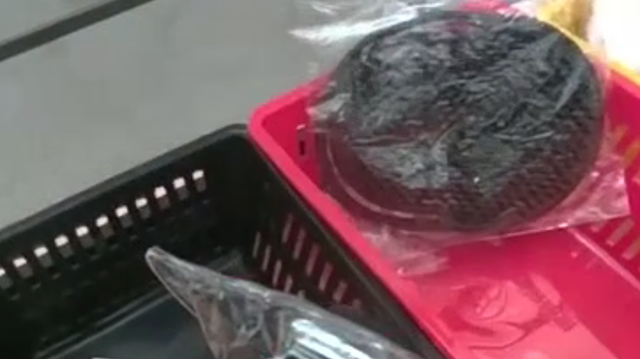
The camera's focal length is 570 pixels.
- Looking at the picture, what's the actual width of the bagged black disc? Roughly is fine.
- The width of the bagged black disc is 10 centimeters.
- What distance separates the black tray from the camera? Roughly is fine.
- The black tray lies at roughly 19 centimeters from the camera.
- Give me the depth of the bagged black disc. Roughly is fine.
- From the viewpoint of this photo, the bagged black disc is 18 centimeters away.
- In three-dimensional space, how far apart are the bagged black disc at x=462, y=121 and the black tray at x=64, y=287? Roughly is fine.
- The estimated distance from the black tray to the bagged black disc is 14 centimeters.
